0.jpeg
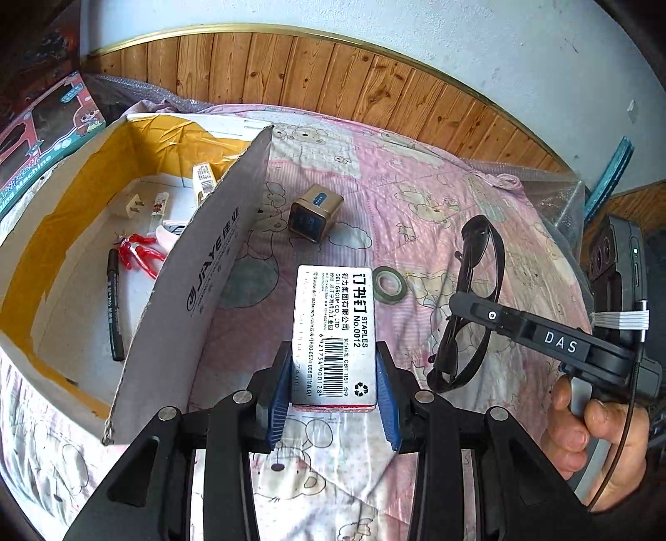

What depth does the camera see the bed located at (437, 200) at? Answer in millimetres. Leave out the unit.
467
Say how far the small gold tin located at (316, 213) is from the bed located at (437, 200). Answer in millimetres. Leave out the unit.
308
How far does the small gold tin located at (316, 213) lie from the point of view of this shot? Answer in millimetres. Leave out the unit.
282
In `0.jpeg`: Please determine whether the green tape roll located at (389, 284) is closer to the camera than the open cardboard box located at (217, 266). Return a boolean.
false
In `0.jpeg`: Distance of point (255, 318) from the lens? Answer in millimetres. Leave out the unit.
243
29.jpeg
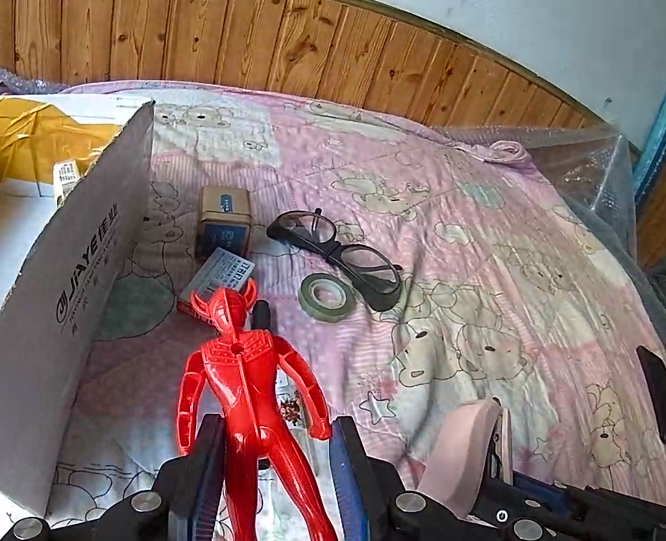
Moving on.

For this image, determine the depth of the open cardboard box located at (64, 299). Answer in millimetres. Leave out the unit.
182
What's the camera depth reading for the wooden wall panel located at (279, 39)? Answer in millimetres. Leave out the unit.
592
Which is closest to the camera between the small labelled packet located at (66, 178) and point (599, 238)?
small labelled packet located at (66, 178)
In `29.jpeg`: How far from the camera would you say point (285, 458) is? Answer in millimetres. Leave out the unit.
105
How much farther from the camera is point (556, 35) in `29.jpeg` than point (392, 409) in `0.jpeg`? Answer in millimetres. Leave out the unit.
576
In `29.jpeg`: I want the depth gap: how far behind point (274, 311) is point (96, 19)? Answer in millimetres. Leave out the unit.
145
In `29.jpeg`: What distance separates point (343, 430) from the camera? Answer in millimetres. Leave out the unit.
106
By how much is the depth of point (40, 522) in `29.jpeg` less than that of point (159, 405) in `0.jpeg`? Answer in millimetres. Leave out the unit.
67
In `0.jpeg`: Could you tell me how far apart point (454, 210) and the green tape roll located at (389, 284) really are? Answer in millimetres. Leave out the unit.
277
